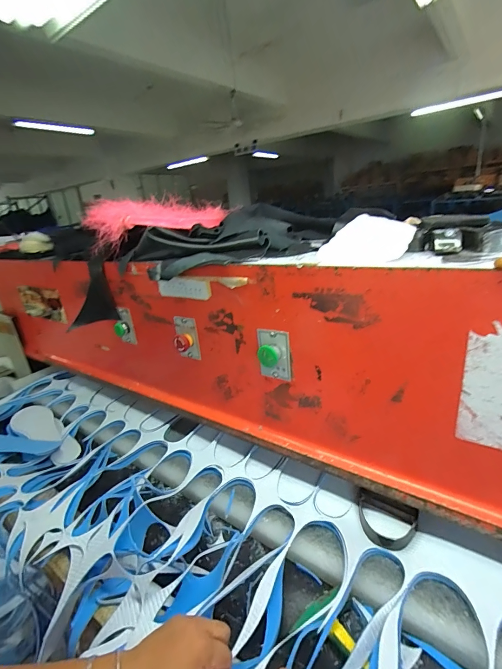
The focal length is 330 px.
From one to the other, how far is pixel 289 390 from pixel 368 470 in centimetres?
17.5

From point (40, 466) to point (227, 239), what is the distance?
25.57 inches

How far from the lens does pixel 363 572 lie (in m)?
0.464

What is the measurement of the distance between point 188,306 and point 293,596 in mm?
498

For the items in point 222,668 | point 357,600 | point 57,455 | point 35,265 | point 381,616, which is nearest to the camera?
point 222,668

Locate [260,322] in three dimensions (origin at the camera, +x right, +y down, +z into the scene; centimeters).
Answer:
(1.6, -2.0, 56.4)

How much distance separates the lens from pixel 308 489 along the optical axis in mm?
588

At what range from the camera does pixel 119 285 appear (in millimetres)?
733

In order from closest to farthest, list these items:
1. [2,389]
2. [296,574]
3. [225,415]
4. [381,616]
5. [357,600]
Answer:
[381,616] < [357,600] < [296,574] < [225,415] < [2,389]

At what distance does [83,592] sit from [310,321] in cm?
48.5

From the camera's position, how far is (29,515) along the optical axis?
0.556 metres

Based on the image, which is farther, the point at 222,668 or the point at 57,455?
the point at 57,455

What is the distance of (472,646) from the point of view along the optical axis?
381mm

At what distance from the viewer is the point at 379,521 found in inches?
20.27

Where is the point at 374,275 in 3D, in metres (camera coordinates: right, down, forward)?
(0.159, -0.076, 0.428)

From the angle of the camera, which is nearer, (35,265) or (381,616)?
(381,616)

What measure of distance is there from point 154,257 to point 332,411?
46.9 centimetres

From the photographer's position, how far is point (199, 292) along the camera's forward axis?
0.618 meters

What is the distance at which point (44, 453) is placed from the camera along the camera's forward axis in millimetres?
752

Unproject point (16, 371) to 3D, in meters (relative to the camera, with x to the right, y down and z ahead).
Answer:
(-1.030, 0.163, 1.460)

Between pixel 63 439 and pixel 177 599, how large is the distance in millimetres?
496

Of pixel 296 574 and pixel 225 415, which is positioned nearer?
pixel 296 574

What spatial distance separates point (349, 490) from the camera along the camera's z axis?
0.568 metres
